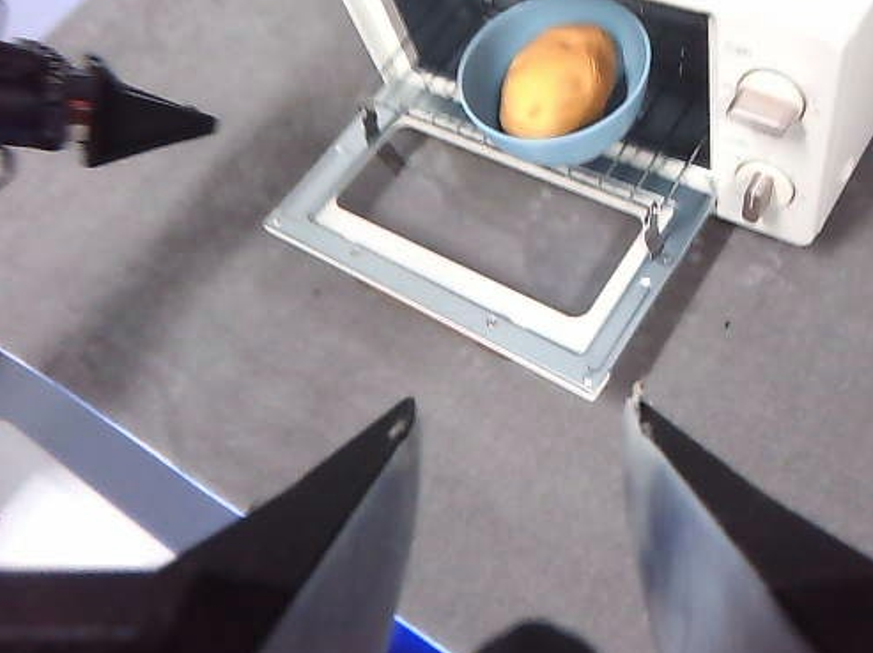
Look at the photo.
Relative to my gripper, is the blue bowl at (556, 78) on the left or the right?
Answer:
right
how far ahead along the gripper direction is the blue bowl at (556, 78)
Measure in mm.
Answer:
369
